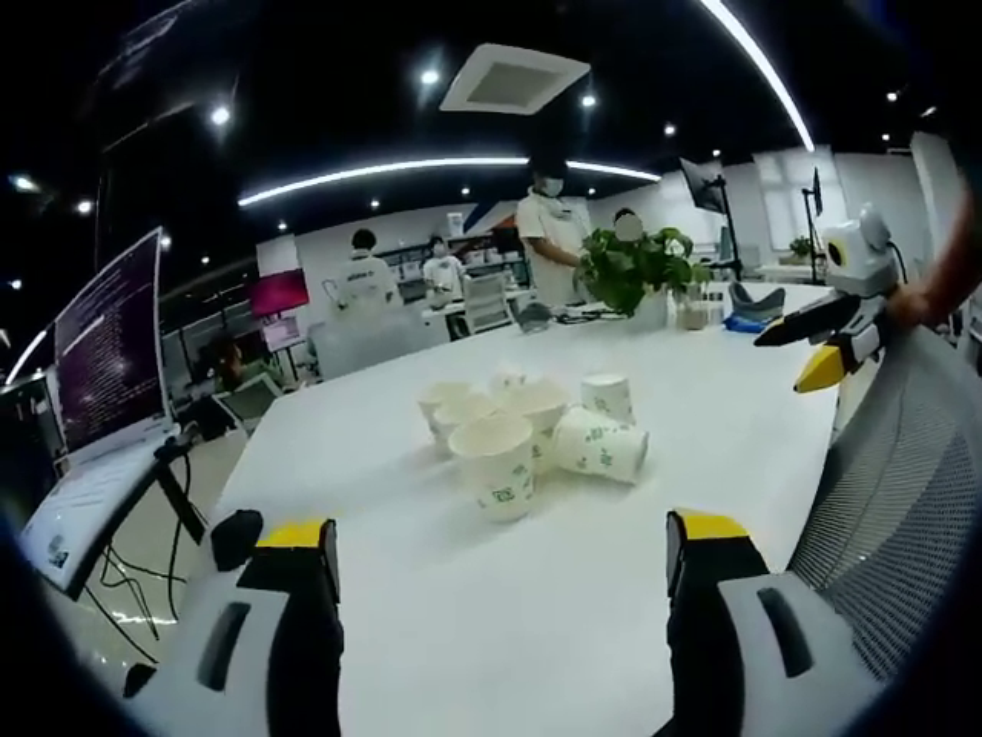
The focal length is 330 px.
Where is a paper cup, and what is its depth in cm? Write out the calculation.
Pixel: (502, 479)
Opposite edges: (461, 469), (532, 467)
Size in pixels = sqrt((532 - 461)^2 + (469 - 467)^2) = 71 px
True size ≈ 6.0 cm
Depth = focal length * true size / size in pixels = 330 * 6.0 / 71 = 27.9 cm
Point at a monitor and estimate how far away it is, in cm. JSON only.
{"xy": [278, 292], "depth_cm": 292.0}
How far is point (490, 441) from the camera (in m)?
0.283
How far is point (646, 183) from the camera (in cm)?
518.3
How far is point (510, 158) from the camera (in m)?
3.901
